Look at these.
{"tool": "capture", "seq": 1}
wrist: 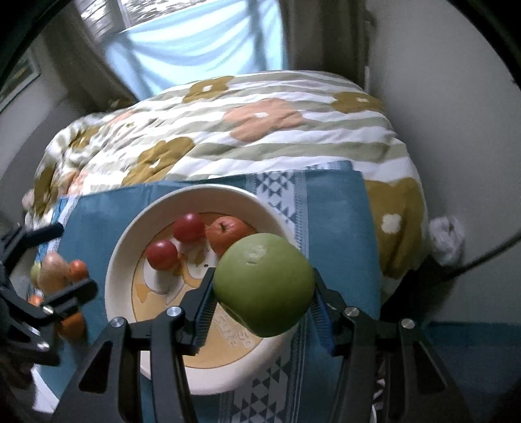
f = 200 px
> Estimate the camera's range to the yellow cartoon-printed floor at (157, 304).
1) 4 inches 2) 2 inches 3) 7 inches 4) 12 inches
3)
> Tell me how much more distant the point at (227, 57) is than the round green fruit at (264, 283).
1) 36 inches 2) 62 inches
1)
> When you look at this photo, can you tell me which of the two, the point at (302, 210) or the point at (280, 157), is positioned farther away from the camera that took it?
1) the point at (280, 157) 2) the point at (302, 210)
1)
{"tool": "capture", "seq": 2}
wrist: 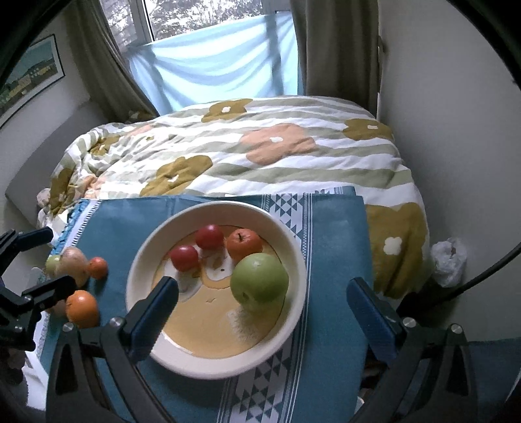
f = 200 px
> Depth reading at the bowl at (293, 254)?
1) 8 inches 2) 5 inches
1)
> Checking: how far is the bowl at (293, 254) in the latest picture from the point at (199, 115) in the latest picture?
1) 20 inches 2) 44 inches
2)
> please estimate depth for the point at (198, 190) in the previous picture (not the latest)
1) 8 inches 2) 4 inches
1)
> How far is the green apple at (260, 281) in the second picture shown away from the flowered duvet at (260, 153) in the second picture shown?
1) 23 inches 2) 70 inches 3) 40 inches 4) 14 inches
1)
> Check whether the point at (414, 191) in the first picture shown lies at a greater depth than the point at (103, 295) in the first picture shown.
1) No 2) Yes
2)
